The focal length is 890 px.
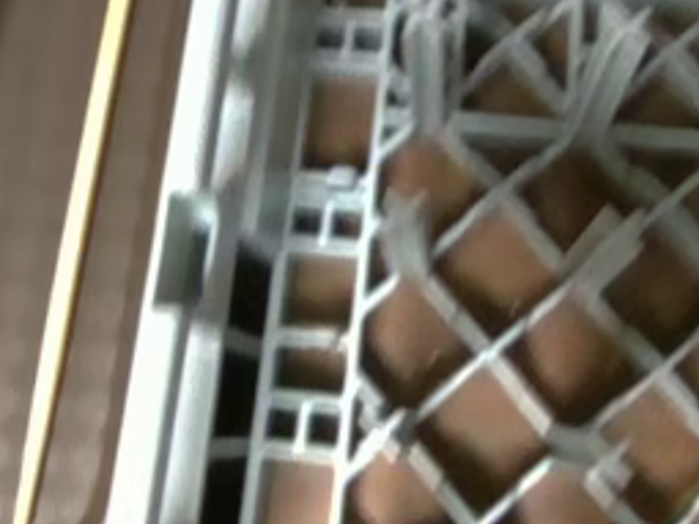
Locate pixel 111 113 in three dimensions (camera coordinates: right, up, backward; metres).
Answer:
(-0.086, 0.054, -0.324)

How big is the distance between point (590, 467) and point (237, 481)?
0.11 meters

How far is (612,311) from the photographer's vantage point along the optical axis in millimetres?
294

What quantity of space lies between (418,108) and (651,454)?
0.446 ft

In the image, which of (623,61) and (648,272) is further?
(648,272)

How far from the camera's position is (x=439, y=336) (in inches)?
11.86

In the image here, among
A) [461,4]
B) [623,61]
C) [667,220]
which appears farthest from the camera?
[461,4]

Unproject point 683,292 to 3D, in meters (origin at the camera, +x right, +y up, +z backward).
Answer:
(0.111, -0.010, -0.293)

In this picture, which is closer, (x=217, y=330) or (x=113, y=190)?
(x=217, y=330)

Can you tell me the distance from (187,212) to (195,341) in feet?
0.11

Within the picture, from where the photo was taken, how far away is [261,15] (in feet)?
0.85

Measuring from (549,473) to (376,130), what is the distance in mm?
127

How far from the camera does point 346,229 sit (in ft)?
0.99

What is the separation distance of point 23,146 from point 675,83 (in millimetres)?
233

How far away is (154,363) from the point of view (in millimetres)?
210

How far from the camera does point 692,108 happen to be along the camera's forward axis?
0.30 metres

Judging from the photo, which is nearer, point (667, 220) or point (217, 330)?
point (217, 330)

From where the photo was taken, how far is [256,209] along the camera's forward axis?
267 mm

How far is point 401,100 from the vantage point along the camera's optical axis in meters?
0.31

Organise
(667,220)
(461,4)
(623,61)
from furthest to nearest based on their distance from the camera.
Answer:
(461,4) → (667,220) → (623,61)

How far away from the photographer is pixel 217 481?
0.929 feet

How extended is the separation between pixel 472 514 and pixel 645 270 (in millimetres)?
99

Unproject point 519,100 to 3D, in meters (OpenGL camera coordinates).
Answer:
(0.060, 0.057, -0.308)
